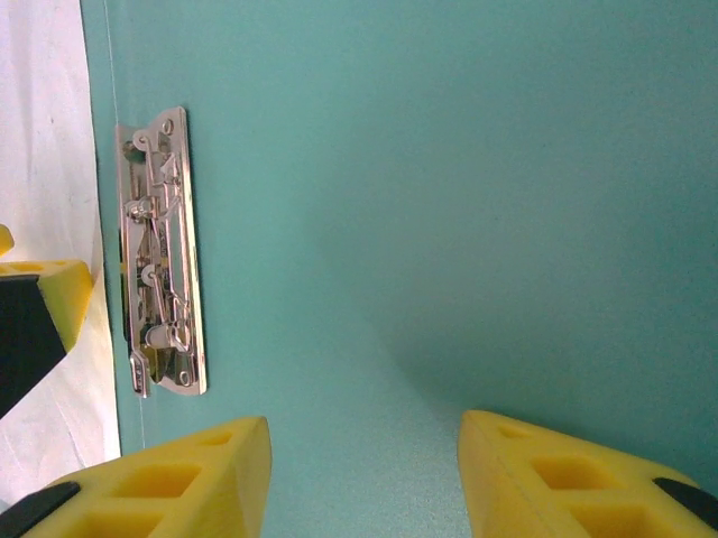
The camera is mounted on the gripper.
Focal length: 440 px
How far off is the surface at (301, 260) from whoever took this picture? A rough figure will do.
Maybe 12 cm.
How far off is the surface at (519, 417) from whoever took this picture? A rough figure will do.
Maybe 9 cm.
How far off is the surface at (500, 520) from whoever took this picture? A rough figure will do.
Maybe 7 cm.
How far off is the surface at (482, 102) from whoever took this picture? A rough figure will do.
Maybe 9 cm.
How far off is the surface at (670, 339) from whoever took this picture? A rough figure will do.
Maybe 7 cm.
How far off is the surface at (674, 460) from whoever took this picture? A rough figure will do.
Maybe 7 cm.
